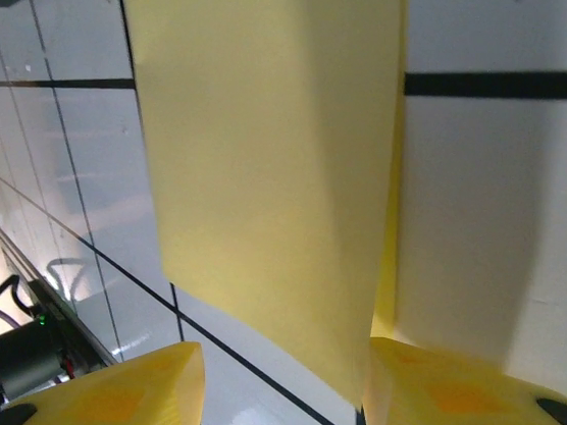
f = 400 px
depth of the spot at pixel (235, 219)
~12.7 cm
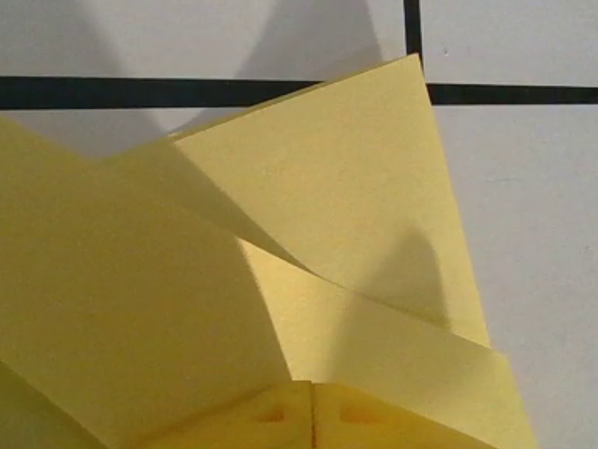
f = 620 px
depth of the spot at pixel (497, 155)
~12.2 cm
